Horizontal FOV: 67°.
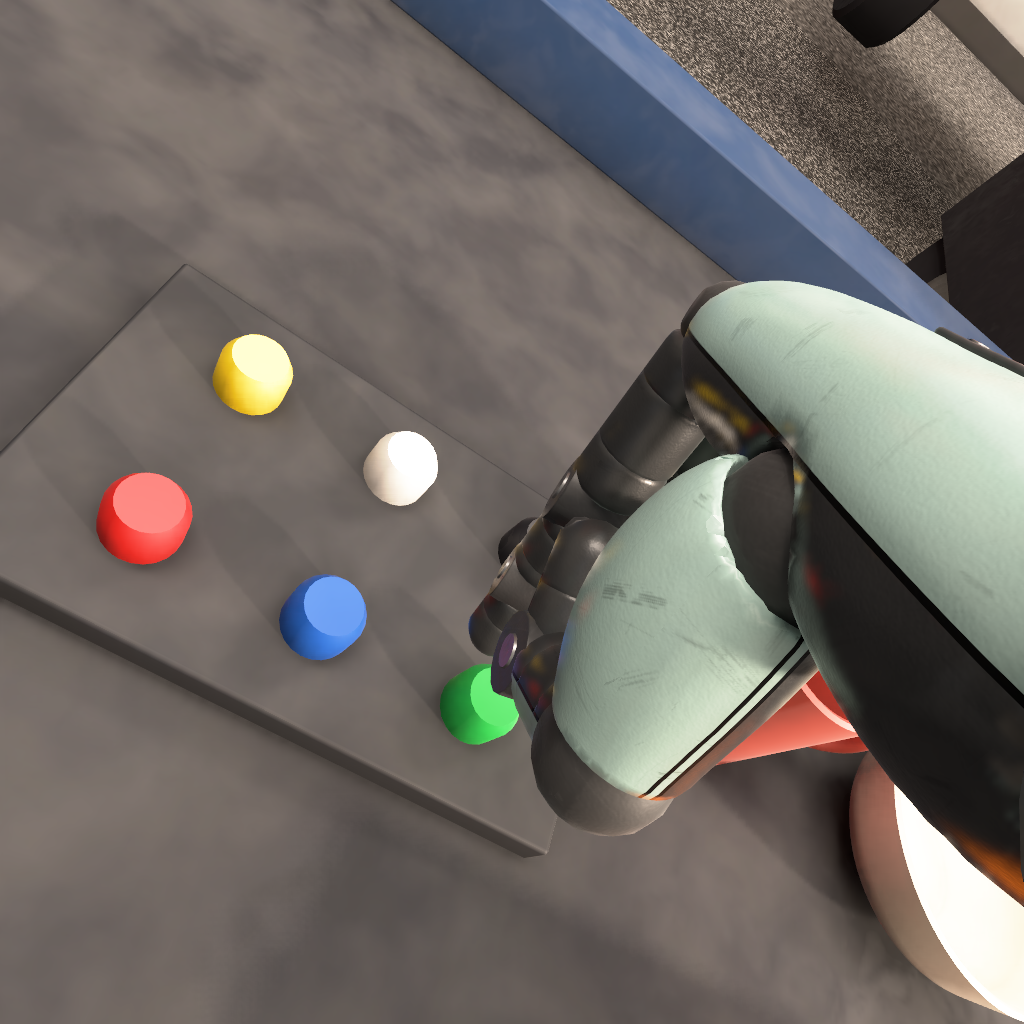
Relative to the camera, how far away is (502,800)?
10.70 inches

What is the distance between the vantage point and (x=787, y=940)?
32.9 centimetres

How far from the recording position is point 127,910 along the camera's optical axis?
21.7 centimetres

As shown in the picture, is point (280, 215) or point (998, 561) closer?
point (998, 561)

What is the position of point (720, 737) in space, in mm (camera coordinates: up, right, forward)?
(-28, 26, 97)

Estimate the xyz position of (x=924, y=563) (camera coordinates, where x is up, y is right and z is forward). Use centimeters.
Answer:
(-0.4, 3.4, 6.4)

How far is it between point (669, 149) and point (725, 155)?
35mm

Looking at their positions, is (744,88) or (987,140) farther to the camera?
(987,140)

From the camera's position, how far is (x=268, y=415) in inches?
11.37

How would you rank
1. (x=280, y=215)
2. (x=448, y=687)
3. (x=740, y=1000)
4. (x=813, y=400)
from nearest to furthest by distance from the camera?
(x=813, y=400), (x=448, y=687), (x=740, y=1000), (x=280, y=215)

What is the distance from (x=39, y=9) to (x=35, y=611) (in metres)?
0.27

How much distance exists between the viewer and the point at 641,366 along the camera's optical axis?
1.470 ft

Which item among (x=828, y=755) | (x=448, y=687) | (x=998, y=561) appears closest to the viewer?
(x=998, y=561)

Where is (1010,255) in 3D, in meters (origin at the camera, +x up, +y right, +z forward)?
(0.436, 0.848, 1.315)

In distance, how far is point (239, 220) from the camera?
0.34 meters

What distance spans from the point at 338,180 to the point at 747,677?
14.38 inches

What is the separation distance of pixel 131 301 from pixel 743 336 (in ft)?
0.88

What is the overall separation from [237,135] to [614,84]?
23.6 cm

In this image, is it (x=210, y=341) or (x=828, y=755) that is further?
(x=828, y=755)

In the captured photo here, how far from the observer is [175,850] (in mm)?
229

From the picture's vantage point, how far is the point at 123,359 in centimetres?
26.9

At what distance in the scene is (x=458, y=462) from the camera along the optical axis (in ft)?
1.07

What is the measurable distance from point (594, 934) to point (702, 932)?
53 millimetres
